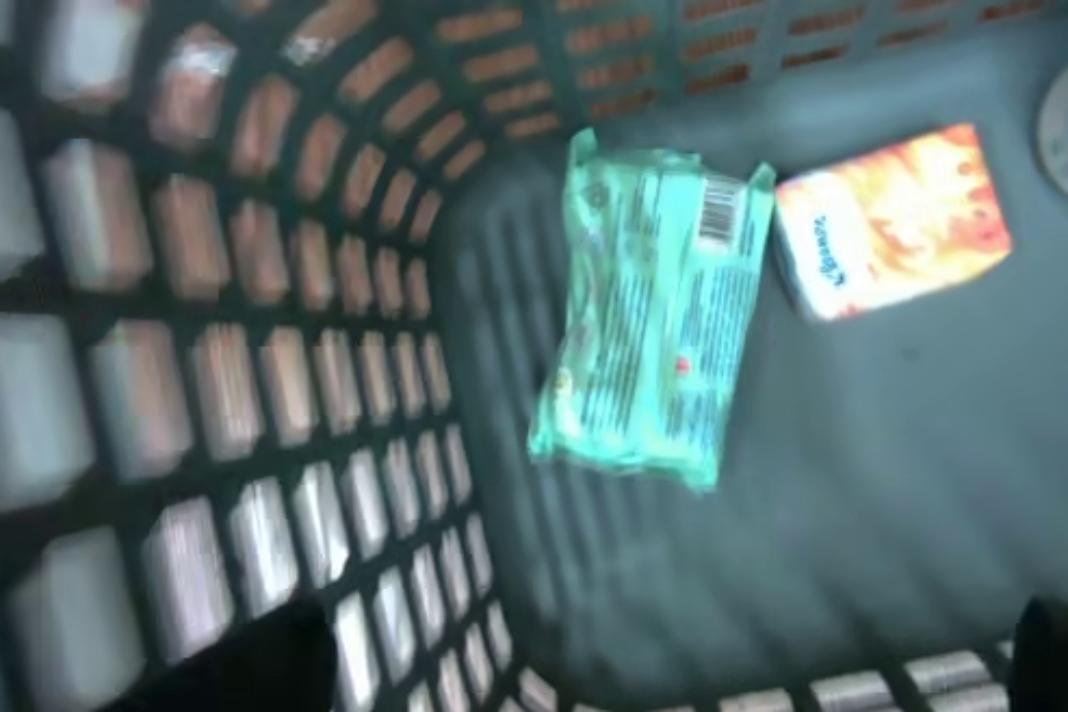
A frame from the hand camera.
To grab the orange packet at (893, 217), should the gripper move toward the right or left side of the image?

Right.

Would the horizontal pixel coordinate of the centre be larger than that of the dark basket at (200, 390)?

Yes.

